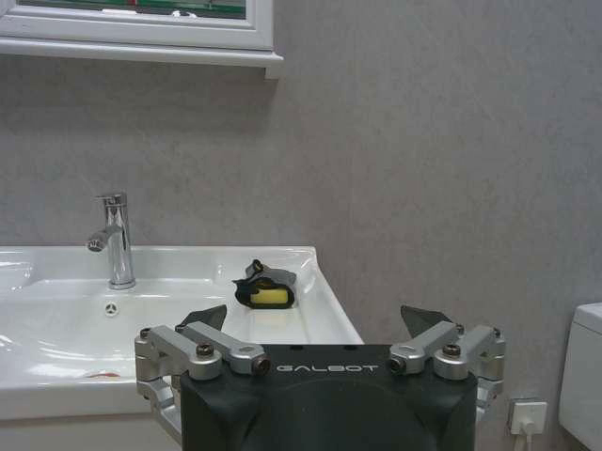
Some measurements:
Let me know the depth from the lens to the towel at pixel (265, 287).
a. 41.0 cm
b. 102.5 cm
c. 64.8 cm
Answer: c
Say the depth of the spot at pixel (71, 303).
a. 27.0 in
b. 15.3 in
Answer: a
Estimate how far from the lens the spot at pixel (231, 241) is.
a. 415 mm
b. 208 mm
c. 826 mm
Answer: c
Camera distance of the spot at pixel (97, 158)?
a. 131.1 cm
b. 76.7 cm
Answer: b
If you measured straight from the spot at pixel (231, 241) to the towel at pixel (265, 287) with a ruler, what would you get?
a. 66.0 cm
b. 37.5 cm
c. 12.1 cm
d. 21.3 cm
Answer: d
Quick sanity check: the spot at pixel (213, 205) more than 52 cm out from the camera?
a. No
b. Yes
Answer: b
